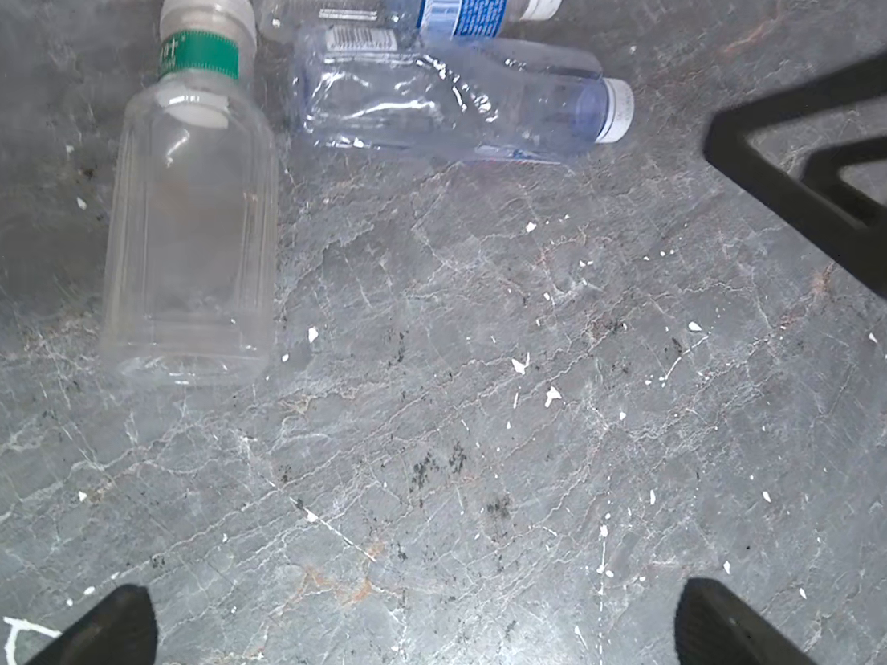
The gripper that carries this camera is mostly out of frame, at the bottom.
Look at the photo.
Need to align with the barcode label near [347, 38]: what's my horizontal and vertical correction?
Left by 28 mm, up by 82 mm
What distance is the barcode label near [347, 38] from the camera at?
235 mm
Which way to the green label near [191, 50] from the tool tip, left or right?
Left
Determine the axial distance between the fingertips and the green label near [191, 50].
185 mm
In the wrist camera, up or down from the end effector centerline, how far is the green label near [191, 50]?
Up by 78 mm
